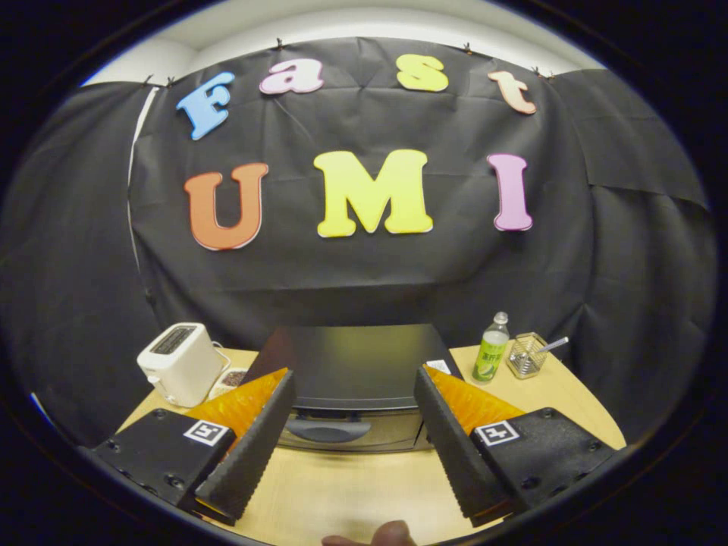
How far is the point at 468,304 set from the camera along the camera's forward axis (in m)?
0.74

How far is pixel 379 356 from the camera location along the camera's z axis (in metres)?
0.37

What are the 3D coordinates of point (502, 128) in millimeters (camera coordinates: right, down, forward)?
(506, -604, 619)

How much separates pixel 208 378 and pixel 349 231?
0.60 m

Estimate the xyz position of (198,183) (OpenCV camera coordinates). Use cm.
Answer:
(-55.0, -34.8, 62.0)

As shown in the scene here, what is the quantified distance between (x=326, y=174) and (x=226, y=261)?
0.43m

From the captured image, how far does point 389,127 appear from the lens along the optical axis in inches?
24.82

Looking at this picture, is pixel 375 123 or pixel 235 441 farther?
pixel 375 123

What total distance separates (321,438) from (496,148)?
38.27 inches

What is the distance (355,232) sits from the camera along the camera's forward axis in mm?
691

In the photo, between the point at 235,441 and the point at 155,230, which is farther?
the point at 155,230

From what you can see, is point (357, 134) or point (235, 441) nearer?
point (235, 441)

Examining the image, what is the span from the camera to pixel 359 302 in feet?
2.38

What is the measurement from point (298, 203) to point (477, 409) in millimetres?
696

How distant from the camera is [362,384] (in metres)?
0.30

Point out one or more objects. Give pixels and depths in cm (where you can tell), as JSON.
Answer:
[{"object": "white pop-up toaster", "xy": [180, 364], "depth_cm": 37.0}, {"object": "small plate", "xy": [234, 373], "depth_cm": 52.3}, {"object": "toaster oven", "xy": [352, 379], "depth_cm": 31.6}, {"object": "wooden table", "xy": [352, 493]}, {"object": "plastic bottle", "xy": [491, 349], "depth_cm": 44.5}, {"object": "small white card", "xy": [439, 366]}]

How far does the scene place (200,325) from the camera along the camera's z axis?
50.2cm

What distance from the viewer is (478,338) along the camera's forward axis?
772 mm
